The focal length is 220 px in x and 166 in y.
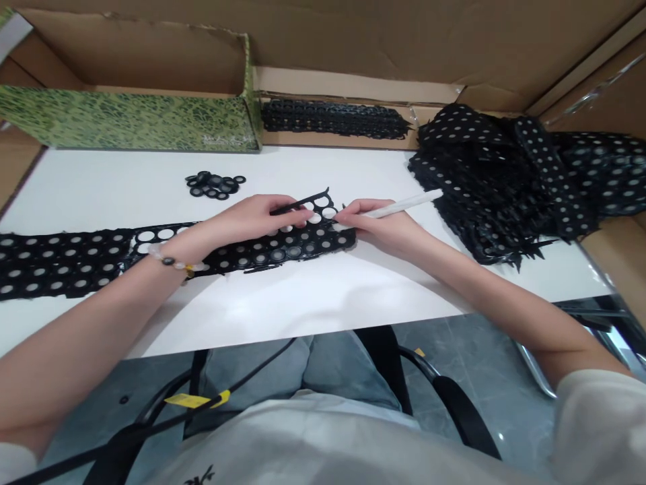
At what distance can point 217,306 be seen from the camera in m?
0.26

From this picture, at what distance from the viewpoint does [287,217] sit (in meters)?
0.26

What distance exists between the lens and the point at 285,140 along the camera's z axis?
0.40 metres

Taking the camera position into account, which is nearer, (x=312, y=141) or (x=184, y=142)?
(x=184, y=142)

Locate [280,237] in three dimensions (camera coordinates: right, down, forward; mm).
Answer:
(-58, -10, 303)

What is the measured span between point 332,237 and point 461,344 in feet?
3.72

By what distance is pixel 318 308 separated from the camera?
27.2 cm

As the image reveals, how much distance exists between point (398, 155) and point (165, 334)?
51.8 centimetres

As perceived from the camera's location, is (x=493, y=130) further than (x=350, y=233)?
Yes

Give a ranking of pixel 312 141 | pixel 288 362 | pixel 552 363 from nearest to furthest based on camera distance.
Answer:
pixel 552 363, pixel 288 362, pixel 312 141

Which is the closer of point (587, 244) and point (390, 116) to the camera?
point (587, 244)

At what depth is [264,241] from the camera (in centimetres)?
30.5

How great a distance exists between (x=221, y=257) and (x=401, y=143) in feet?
1.44

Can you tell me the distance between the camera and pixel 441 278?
0.913 feet

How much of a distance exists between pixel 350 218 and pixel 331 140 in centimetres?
27.1

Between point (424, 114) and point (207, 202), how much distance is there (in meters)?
0.54

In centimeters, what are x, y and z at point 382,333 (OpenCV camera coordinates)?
(15.2, 30.6, 54.9)

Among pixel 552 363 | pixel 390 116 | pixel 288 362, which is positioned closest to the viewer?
pixel 552 363

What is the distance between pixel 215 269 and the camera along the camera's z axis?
0.28 m

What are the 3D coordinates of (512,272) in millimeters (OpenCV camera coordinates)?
(298, 63, 331)

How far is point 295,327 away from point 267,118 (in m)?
0.48

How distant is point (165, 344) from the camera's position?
24.4cm

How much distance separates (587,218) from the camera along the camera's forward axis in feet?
1.13
